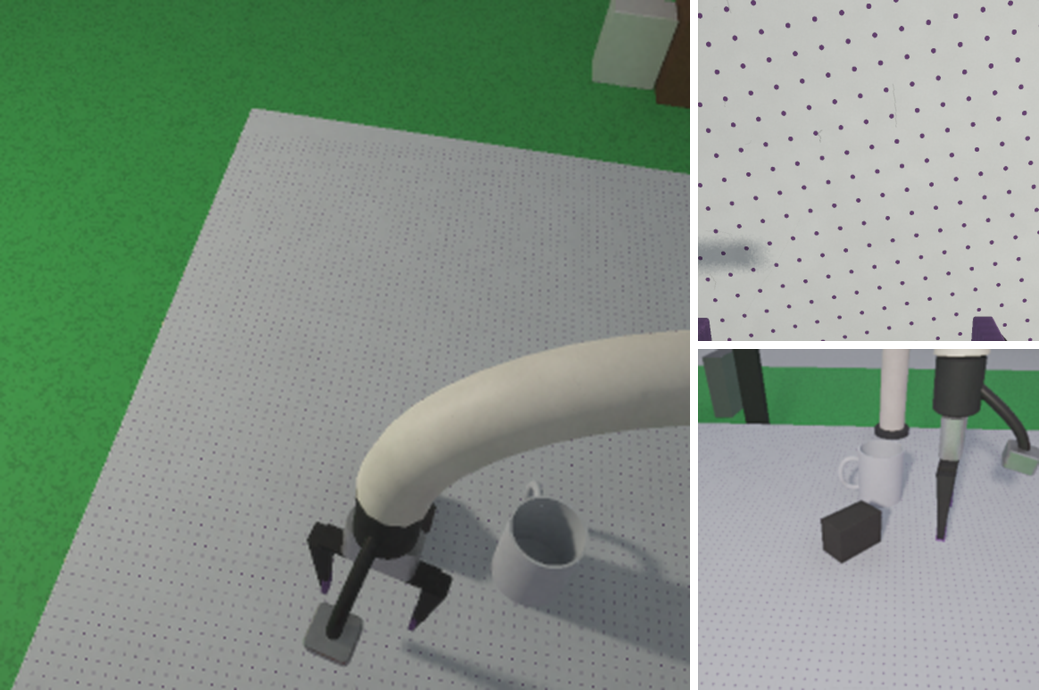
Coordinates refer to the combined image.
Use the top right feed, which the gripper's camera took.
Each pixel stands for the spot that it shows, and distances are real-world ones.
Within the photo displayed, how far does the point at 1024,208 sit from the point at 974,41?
81 mm

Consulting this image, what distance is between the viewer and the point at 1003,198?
0.164 m

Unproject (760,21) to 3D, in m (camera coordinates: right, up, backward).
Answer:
(-0.046, 0.063, -0.147)

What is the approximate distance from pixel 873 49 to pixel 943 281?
0.116 meters

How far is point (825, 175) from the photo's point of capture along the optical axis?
161mm

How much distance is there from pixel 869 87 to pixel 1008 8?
0.067 meters

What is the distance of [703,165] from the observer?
0.160 meters

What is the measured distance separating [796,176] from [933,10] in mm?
94

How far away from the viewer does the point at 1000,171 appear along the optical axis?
161mm

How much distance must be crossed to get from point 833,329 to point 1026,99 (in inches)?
5.78

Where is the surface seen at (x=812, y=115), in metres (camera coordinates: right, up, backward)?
(-0.025, 0.025, -0.155)

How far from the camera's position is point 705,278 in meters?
0.172

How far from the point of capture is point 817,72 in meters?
0.151

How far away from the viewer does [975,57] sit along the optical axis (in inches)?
5.91

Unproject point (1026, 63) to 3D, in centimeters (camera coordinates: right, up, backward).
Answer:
(6.9, 4.7, -15.1)

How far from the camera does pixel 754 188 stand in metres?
0.162

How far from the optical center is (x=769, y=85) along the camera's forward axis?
0.153m

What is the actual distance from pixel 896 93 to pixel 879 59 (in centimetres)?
1.6
